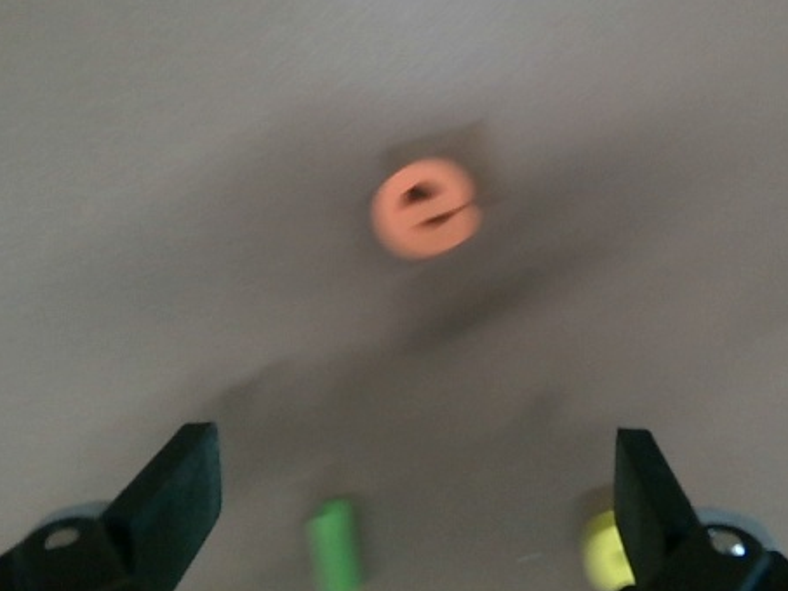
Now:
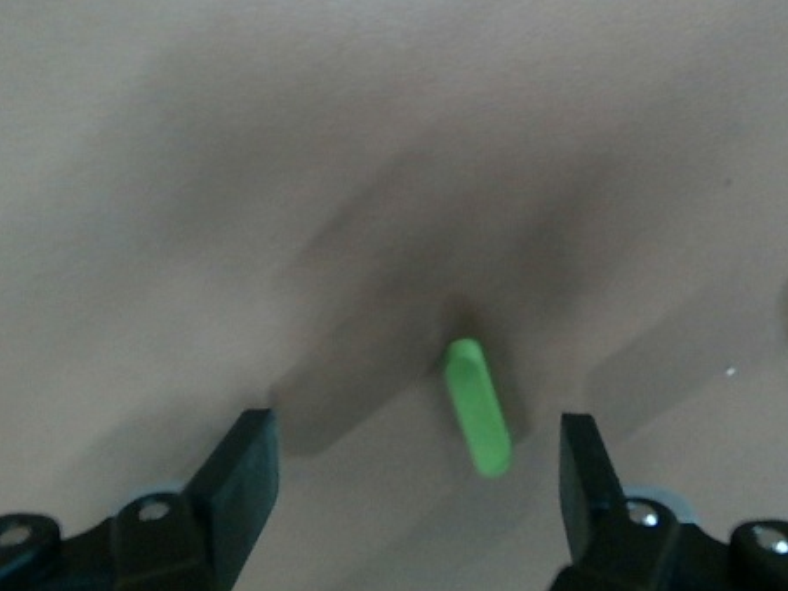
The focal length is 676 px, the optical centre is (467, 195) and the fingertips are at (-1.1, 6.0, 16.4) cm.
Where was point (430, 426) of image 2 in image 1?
[302, 557]
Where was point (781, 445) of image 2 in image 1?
out of view
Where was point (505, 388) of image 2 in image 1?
[363, 541]
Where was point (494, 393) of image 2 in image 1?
[354, 544]
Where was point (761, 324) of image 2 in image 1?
[552, 526]
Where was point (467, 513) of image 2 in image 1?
out of view
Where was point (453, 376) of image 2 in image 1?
[324, 524]
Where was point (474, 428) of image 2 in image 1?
[332, 568]
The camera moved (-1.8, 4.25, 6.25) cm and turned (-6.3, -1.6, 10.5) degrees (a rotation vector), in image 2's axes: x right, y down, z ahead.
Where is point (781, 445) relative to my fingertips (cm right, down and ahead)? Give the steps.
Match in image 1: out of view, so can't triangulate
Depth by eye: about 16.4 cm
Right of the camera = (x - centre x) * depth / focal length = (781 - 467) * 16.4 / 676 = 7.6 cm
Down from the camera = (y - centre y) * depth / focal length = (445 - 195) * 16.4 / 676 = 6.1 cm
Offset = (right, down, depth) - fingertips = (7.6, 6.1, 16.4) - (-1.1, 6.0, 16.4) = (8.7, 0.1, 0.0) cm
Is that point where the fingertips would close? no
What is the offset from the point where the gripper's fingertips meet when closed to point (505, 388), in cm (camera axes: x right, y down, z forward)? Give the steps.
Match in image 1: (363, 541)
Lens distortion: small
With the camera's turn undone = (363, 541) rotated by (6.3, 1.6, -10.5) degrees = (442, 462)
Disparity in y = 462 - 388 = 74 px
Pixels from centre = 462 - 195 = 267 px
Depth = (focal length * move down - pixels from centre * move ahead) / disparity = (676 * 4.25 - 267 * 6.25) / 74 = (2873 - 1668.75) / 74 = 1204.25 / 74 = 16.3 cm
Right of the camera = (x - centre x) * depth / focal length = (505 - 467) * 16.3 / 676 = 0.9 cm
Down from the camera = (y - centre y) * depth / focal length = (388 - 195) * 16.3 / 676 = 4.7 cm
Offset = (right, down, depth) - fingertips = (0.9, 4.7, 16.3) - (-1.1, 6.0, 16.4) = (2.0, -1.3, -0.1) cm
Is that point where the fingertips would close? maybe
